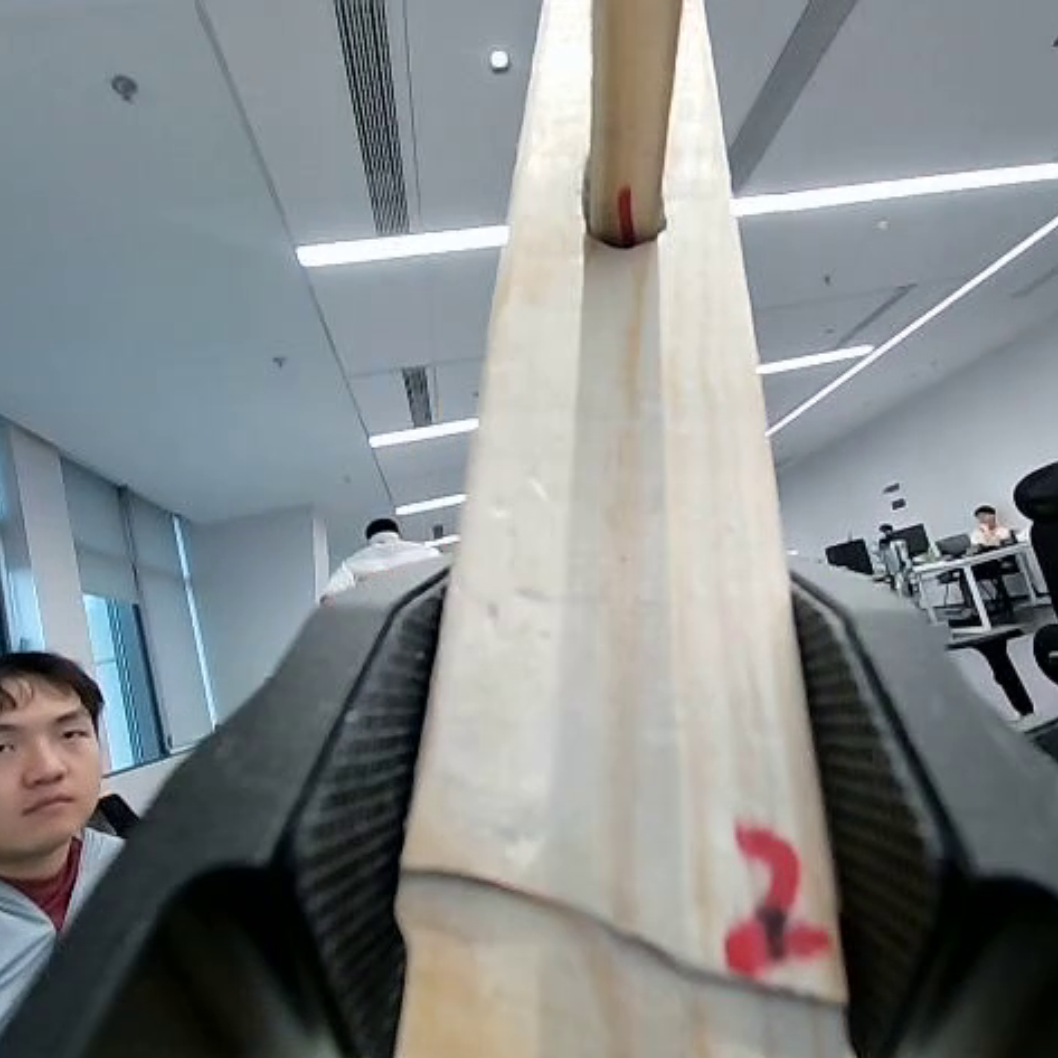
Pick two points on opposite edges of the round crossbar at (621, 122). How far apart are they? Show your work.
True size ≈ 1.0 cm
Endpoints: (592, 121), (668, 125)
Size in the image = √((668 − 592)² + (125 − 121)²) = 76 px
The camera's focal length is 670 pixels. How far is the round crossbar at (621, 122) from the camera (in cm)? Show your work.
Depth = focal length × true size ÷ size in the image = 670 × 1.0 ÷ 76 = 8.8 cm
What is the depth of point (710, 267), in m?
0.10
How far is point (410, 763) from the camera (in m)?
0.07
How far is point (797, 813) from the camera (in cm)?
6.6
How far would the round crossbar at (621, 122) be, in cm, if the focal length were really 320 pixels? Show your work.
Depth = focal length × true size ÷ size in the image = 320 × 1.0 ÷ 76 = 4.2 cm
